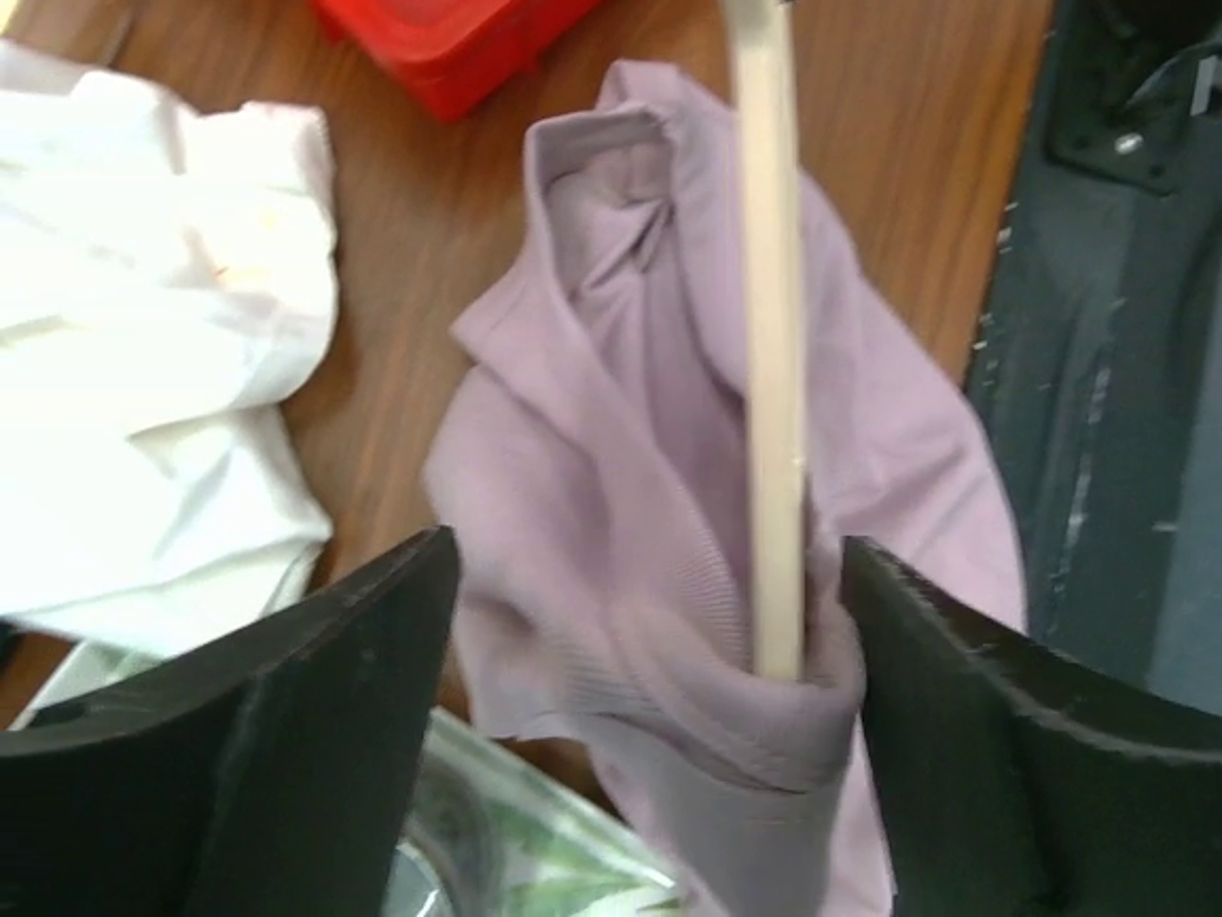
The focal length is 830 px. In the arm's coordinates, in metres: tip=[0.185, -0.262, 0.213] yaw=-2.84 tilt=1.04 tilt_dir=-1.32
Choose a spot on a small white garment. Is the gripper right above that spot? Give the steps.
Small white garment: at (166, 229)
Going straight down, the gripper lands at: (619, 566)
Offset right in the image ≈ -0.173 m
Offset up in the image ≈ 0.123 m
Image right, in the arm's axes = (cos(yaw), sin(yaw)) = (cos(-2.84), sin(-2.84)) = (-0.955, -0.297)
Image up, in the arm's axes = (-sin(yaw), cos(yaw)) = (0.297, -0.955)
Move = offset right × image right + offset up × image up = -0.173 × (-0.955, -0.297) + 0.123 × (0.297, -0.955) = (0.202, -0.066) m
Goal = tip + move = (0.185, -0.262) + (0.202, -0.066) = (0.387, -0.328) m
Distance to move = √(0.202² + (-0.066)²) = 0.213 m
Lined up (within 0.02 m)? 0.213 ≥ 0.02, so no
